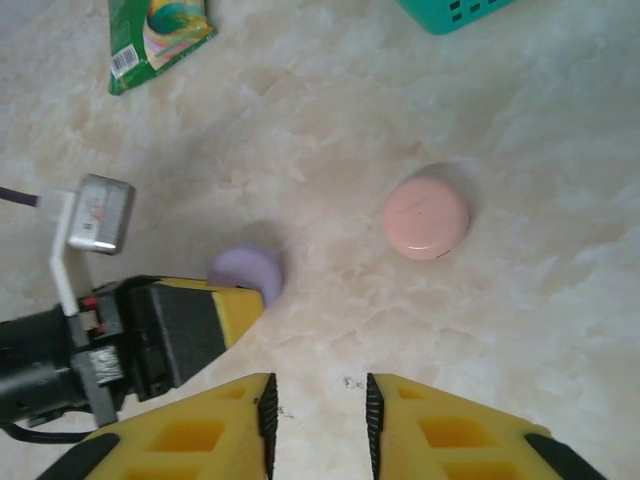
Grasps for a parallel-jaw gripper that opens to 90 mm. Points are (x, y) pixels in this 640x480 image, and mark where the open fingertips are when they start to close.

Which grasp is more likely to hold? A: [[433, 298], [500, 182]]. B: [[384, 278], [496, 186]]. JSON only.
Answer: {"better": "B", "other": "slips"}

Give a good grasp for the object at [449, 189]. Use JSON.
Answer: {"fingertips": [[382, 259], [471, 180]]}

